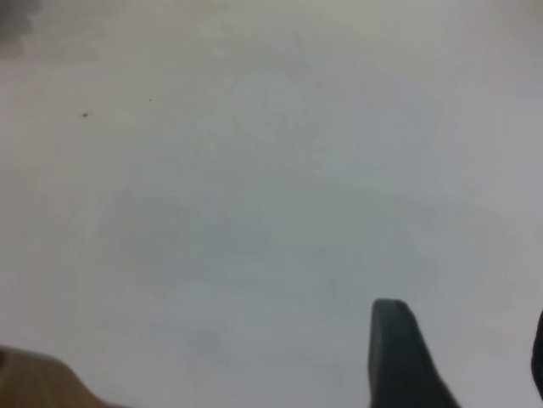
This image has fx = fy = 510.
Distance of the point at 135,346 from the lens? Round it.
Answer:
I'd estimate 43 centimetres.
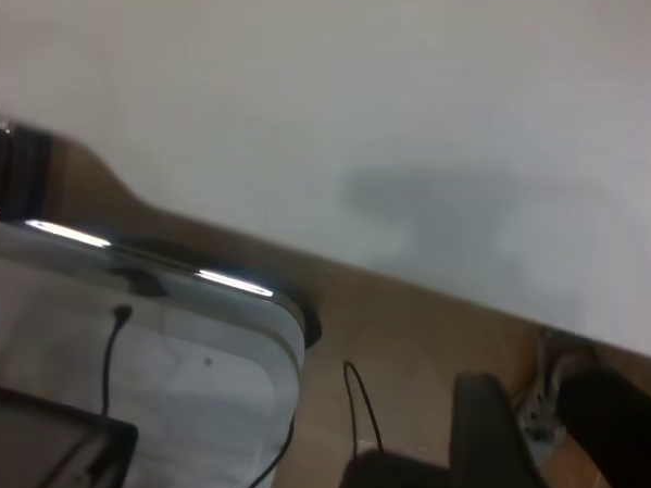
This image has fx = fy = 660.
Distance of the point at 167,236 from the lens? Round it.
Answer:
I'd estimate 131 centimetres.
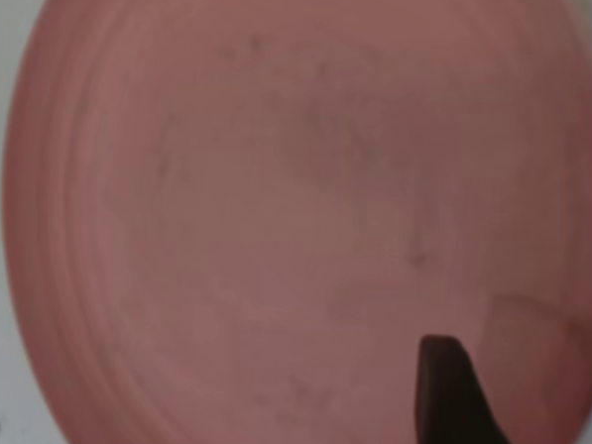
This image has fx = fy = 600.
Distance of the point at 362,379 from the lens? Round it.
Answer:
I'd estimate 17 centimetres.
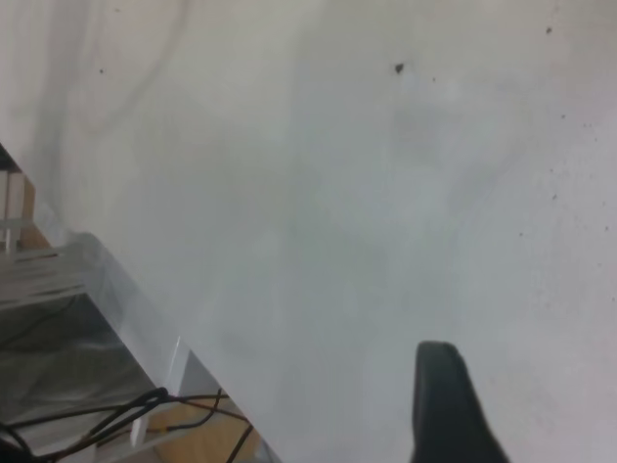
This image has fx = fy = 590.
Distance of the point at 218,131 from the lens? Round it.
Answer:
I'd estimate 36 centimetres.
